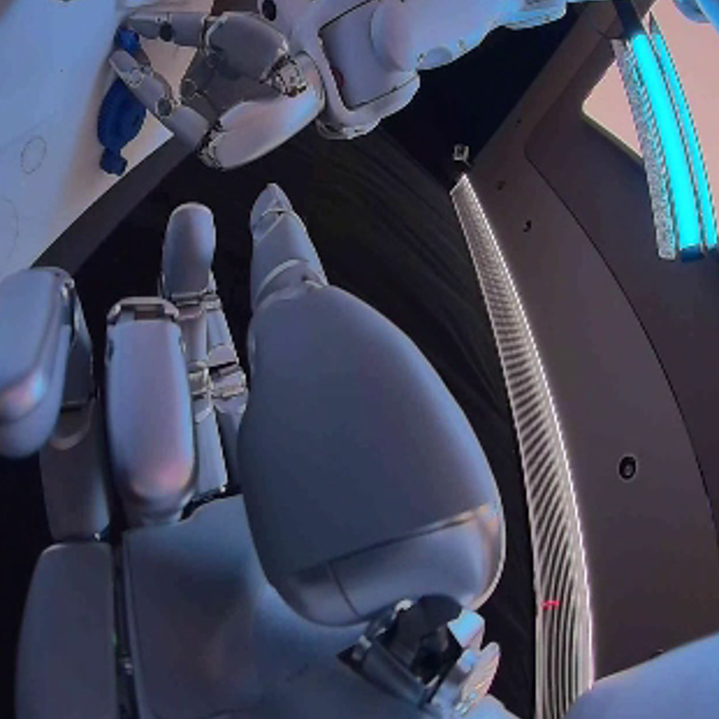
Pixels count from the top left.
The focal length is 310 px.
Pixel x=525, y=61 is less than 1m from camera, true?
No
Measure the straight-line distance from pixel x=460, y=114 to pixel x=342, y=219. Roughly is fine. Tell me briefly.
Straight-line distance, pixel x=460, y=114 to pixel x=342, y=219: 2.2m.
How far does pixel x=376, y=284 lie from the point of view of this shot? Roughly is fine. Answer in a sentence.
The picture puts pixel x=376, y=284 at a depth of 1.4m.
